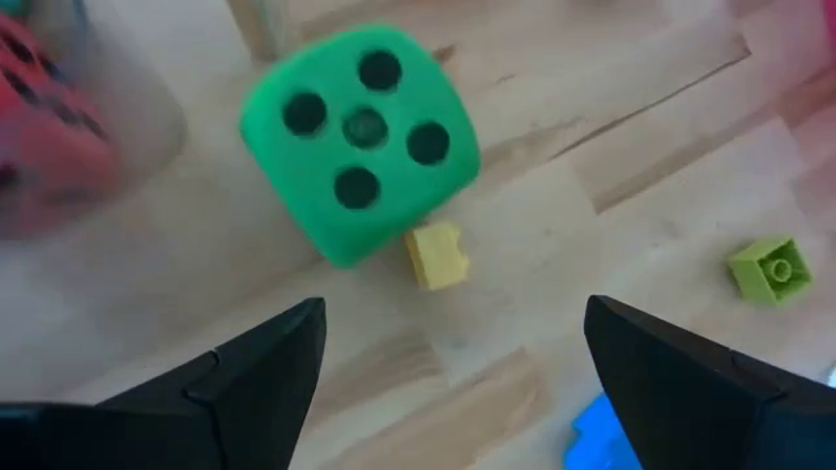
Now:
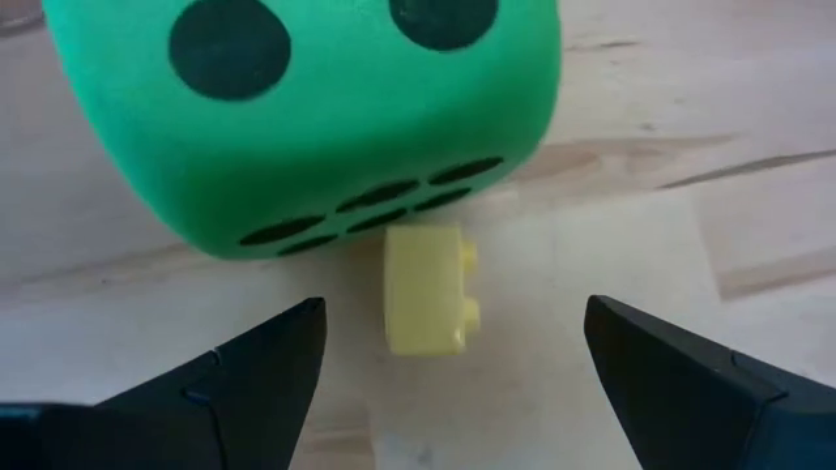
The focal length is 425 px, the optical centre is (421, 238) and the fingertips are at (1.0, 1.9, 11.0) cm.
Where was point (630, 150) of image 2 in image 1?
[527, 141]
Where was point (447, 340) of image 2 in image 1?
[457, 278]
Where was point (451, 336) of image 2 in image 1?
[459, 276]
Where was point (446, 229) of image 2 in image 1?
[442, 223]
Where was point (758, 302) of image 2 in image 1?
[617, 208]
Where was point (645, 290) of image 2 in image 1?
[554, 219]
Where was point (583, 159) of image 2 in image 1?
[504, 154]
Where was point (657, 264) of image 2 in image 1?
[558, 203]
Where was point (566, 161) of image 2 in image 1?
[496, 156]
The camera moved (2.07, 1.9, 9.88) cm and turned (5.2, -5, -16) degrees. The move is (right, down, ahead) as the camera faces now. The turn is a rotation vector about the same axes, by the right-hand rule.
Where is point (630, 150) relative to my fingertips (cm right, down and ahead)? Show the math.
Same point in image 1: (527, 141)
Lens distortion: small
Corrected for the turn = (527, 141) rotated by (-5.2, 5, 16) degrees = (583, 217)
Shift in y = 217 - 150 = 67 px
Pixels from centre = 217 - 238 = -21 px
Depth = (focal length × move down - pixels from centre × move ahead) / shift = (425 × 1.9 - (-21) × 9.88) / 67 = (807.5 - (-207.48)) / 67 = 1014.98 / 67 = 15.1 cm
Right of the camera = (x - centre x) × depth / focal length = (630 - 421) × 15.1 / 425 = 7.4 cm
Down from the camera = (y - centre y) × depth / focal length = (150 - 238) × 15.1 / 425 = -3.1 cm
Offset = (right, down, depth) - fingertips = (7.4, -3.1, 15.1) - (1.0, 1.9, 11.0) = (6.4, -5.0, 4.1) cm
Between the fingers? no
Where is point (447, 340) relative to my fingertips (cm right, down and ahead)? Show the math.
Same point in image 1: (457, 278)
Lens distortion: small
Corrected for the turn = (457, 278) rotated by (-5.2, 5, 16) degrees = (477, 331)
Shift in x = 477 - 447 = 30 px
Pixels from centre = 477 - 421 = 56 px
Depth = (focal length × move right - pixels from centre × move ahead) / shift = (425 × 2.07 - 56 × 9.88) / 30 = (879.75 - 553.28) / 30 = 326.47 / 30 = 10.9 cm
Right of the camera = (x - centre x) × depth / focal length = (447 - 421) × 10.9 / 425 = 0.7 cm
Down from the camera = (y - centre y) × depth / focal length = (340 - 238) × 10.9 / 425 = 2.6 cm
Offset = (right, down, depth) - fingertips = (0.7, 2.6, 10.9) - (1.0, 1.9, 11.0) = (-0.3, 0.7, -0.1) cm
Between the fingers? yes
